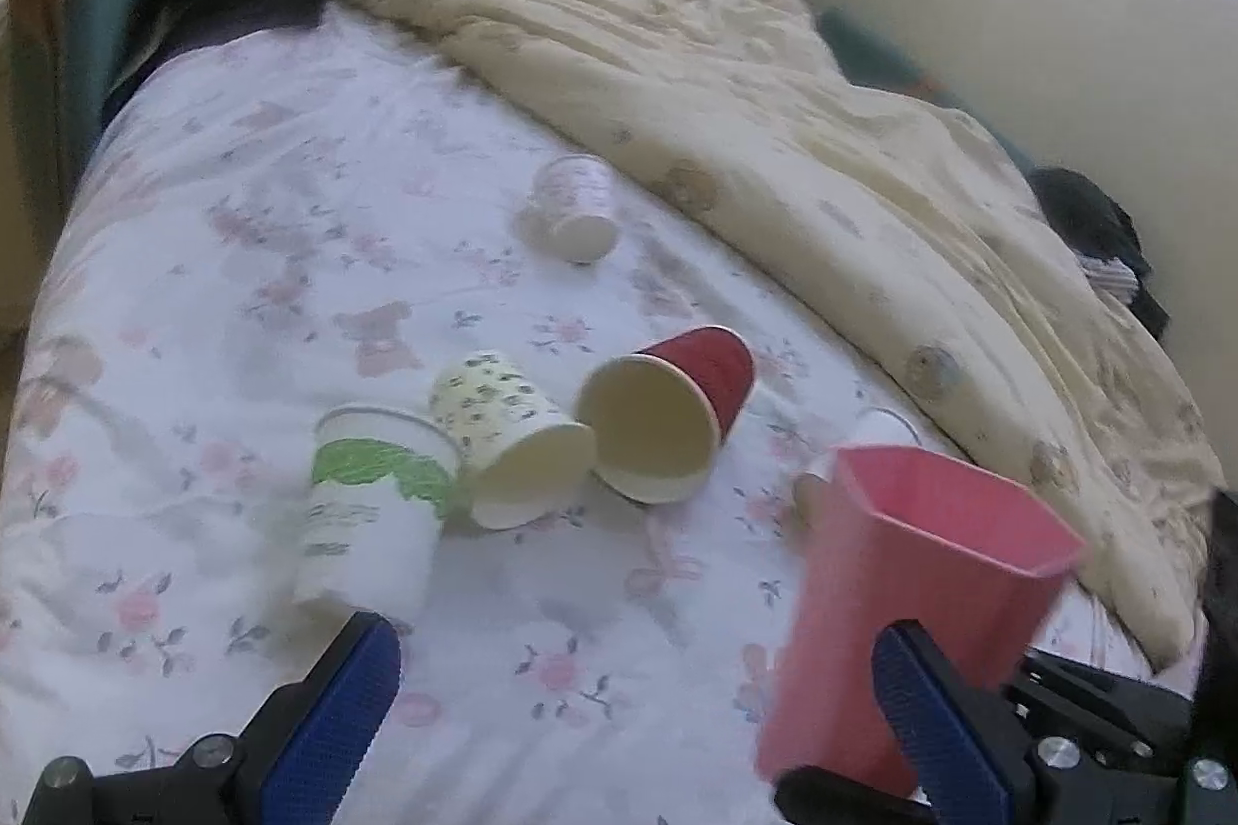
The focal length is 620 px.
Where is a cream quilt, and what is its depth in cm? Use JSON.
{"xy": [666, 47], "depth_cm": 73.2}
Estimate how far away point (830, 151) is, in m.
0.723
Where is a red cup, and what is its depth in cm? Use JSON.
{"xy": [660, 409], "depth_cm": 33.0}
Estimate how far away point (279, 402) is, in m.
0.291
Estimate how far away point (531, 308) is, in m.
0.426
